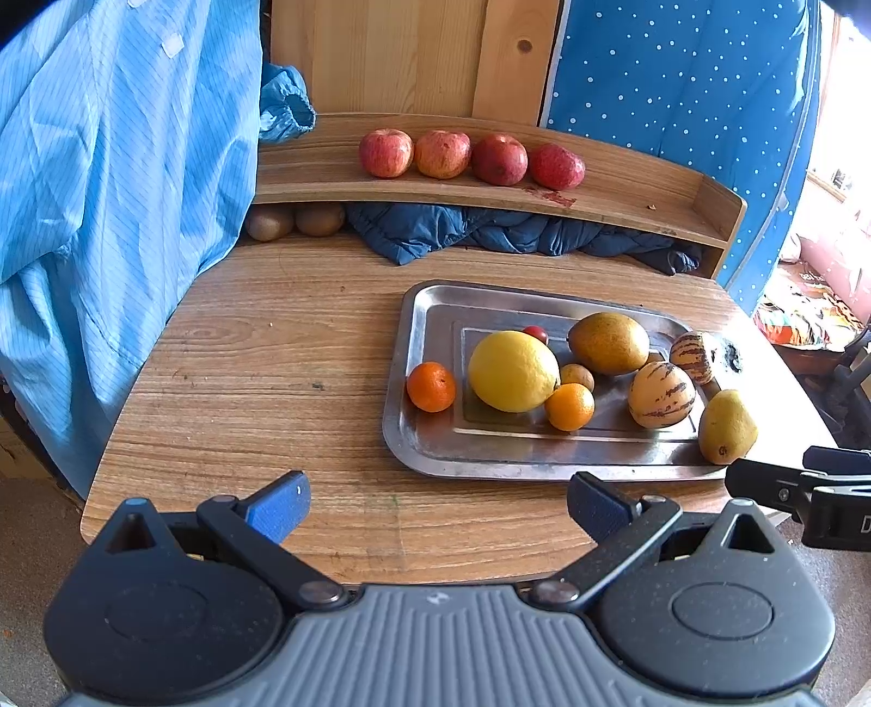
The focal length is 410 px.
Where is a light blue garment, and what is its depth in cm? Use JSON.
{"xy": [155, 165], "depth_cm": 24.5}
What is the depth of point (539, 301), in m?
0.372
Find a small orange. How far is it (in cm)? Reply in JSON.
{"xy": [430, 386], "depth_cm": 26.4}
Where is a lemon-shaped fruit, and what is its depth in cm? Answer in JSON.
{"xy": [512, 371], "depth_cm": 25.8}
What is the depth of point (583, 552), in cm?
21.8
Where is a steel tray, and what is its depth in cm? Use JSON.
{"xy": [470, 440], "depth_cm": 27.0}
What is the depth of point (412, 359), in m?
0.303
